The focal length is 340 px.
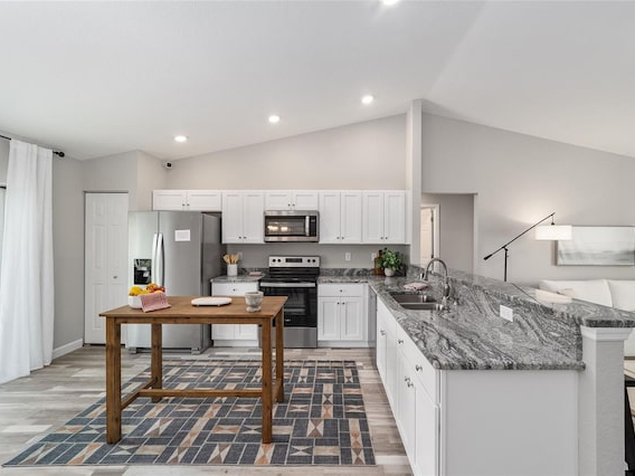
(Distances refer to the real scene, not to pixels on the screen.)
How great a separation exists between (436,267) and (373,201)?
1.25 metres

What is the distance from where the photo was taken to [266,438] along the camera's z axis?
237cm

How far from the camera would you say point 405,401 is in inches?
81.7

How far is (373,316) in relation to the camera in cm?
402

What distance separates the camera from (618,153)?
4883mm

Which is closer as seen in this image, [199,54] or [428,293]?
[199,54]

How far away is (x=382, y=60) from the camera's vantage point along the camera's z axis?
3300 millimetres

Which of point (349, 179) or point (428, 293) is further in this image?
point (349, 179)

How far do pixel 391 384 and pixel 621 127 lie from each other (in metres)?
4.39

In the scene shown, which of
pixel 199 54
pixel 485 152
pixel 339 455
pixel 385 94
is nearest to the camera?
pixel 339 455

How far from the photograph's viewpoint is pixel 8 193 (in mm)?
3574

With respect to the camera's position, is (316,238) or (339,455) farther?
(316,238)

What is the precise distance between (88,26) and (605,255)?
6.50 metres

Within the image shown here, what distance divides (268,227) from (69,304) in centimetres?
265

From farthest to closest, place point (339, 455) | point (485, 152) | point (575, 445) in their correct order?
1. point (485, 152)
2. point (339, 455)
3. point (575, 445)

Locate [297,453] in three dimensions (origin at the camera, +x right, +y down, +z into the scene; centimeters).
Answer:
(-12, 142, 226)

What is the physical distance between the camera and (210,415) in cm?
277

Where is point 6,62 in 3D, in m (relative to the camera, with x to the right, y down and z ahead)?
(-2.17, -1.23, 2.48)

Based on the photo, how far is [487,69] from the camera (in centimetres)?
352

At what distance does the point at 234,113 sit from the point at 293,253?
2.12 meters

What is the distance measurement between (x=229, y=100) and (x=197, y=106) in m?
0.35

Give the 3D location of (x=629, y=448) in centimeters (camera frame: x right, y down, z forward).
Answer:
(174, 117, 181)

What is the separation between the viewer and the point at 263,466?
2.14 meters
